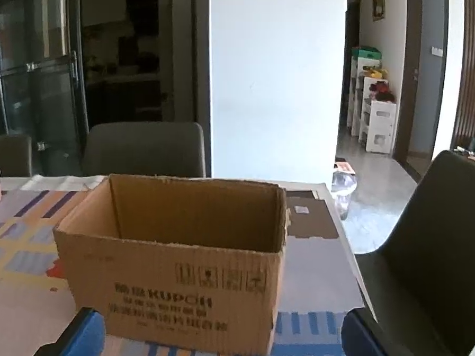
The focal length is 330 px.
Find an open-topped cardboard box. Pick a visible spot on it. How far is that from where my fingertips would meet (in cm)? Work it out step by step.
Where the fingertips would meet: at (226, 307), depth ≈ 12.9 cm
Open-topped cardboard box: at (177, 276), depth ≈ 29.6 cm
Forward = object depth - fingertip depth = 29.6 - 12.9 = 16.7 cm
Right of the fingertips ≈ -4.4 cm
Down from the fingertips ≈ 1.8 cm
Straight-line distance = √(forward² + right² + down²) = √(16.7² + (-4.4)² + 1.8²) = 17.4 cm
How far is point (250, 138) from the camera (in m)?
1.502
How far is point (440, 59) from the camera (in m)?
2.441
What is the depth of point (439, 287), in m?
0.616
